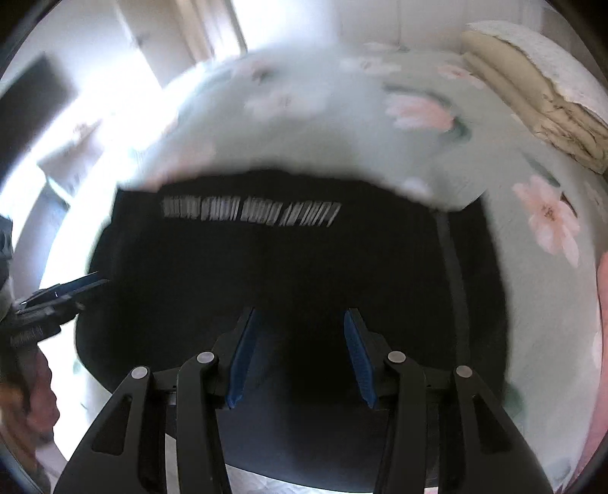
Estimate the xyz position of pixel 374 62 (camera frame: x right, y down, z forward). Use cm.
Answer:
(21.2, -56.5, 49.7)

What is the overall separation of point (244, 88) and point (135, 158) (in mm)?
350

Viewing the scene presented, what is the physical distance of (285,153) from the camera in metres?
0.346

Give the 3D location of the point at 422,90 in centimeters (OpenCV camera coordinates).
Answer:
(28.1, -38.3, 39.9)

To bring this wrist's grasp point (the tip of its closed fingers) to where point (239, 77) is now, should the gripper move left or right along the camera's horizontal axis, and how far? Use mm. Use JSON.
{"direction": "left", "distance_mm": 202}

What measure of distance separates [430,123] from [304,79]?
334mm

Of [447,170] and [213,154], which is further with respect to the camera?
[213,154]

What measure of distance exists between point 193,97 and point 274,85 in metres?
0.292

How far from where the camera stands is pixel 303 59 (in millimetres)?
560

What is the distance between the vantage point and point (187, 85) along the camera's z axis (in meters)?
0.656

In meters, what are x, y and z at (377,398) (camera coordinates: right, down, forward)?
(0.025, 0.049, 0.065)

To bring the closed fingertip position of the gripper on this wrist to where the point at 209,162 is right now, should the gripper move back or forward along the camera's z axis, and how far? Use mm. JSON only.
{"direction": "forward", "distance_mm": 242}

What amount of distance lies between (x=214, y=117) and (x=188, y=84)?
1.572 feet

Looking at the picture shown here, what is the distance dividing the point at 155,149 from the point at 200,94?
271 mm

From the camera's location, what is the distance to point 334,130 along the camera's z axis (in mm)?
355

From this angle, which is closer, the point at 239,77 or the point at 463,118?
the point at 463,118

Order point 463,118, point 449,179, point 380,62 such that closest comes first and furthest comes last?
point 449,179 → point 463,118 → point 380,62

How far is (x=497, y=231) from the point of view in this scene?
23.3 centimetres

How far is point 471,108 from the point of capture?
355mm

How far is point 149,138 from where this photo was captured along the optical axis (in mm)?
493

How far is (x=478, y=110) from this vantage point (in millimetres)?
352

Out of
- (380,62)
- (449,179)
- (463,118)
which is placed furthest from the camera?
(380,62)

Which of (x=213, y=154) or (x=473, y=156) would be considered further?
(x=213, y=154)

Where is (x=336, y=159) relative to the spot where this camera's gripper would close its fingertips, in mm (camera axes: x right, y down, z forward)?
(48, -173, 194)

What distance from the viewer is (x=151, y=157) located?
43.7 cm

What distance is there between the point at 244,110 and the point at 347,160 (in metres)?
0.296

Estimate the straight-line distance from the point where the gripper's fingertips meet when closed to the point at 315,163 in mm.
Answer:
258
